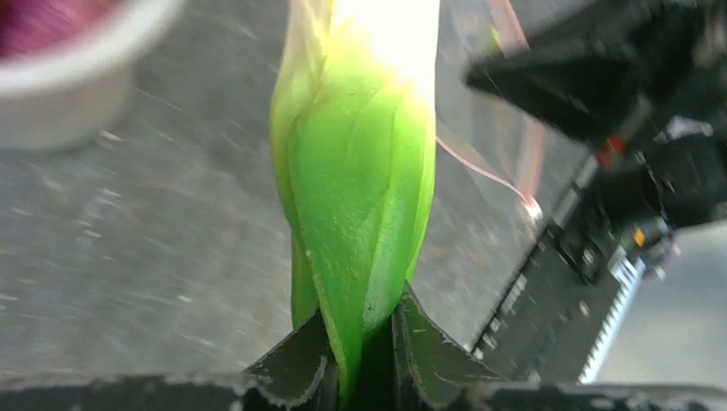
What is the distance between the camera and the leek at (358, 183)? 11.6 centimeters from the camera.
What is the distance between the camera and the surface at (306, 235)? 11.0 centimeters from the camera.
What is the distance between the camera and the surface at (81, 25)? 23.2 centimeters from the camera.
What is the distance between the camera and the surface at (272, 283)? 36.0 centimeters from the camera.
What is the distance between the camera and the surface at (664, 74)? 20.0 centimeters from the camera.
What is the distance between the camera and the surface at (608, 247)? 50.5 centimeters from the camera.
